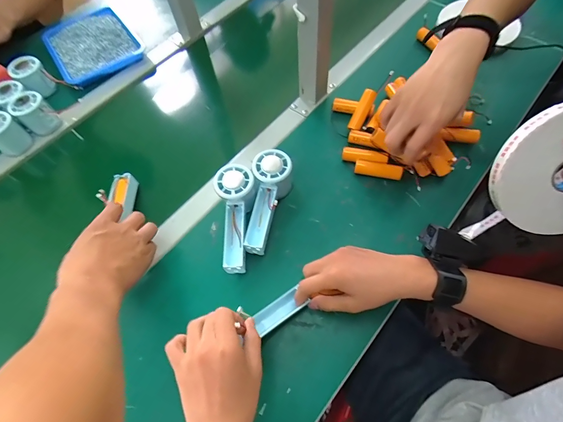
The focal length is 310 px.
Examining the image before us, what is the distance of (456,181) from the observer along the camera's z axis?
1.567 feet

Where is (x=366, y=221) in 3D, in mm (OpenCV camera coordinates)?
(127, 16, 468)

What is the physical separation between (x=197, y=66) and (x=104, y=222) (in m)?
0.553

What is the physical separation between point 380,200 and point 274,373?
287 mm

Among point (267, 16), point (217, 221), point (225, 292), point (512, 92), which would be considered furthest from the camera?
point (267, 16)

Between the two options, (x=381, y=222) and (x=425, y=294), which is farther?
(x=381, y=222)

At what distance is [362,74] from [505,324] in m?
0.542

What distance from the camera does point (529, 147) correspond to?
13.18 inches

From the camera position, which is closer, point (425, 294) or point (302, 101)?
point (425, 294)

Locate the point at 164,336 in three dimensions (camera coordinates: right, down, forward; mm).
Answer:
(-161, 172, 429)

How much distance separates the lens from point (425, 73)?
38.4 cm

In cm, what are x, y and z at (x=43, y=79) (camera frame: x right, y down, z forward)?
(-46.5, -25.7, 61.0)

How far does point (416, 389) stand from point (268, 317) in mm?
238

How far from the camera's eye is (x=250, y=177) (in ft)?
1.477

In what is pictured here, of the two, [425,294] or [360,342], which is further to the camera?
[360,342]

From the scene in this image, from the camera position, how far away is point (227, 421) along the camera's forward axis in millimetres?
272

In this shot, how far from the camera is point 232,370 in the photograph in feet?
0.951

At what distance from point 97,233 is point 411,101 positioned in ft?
1.343

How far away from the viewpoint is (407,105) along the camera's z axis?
388mm

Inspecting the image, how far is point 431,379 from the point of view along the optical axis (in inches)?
17.32

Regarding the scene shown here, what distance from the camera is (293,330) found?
0.410 m

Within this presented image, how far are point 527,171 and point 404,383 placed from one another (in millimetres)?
321

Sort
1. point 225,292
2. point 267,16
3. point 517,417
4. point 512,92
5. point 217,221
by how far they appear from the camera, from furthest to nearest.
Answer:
point 267,16, point 512,92, point 217,221, point 225,292, point 517,417
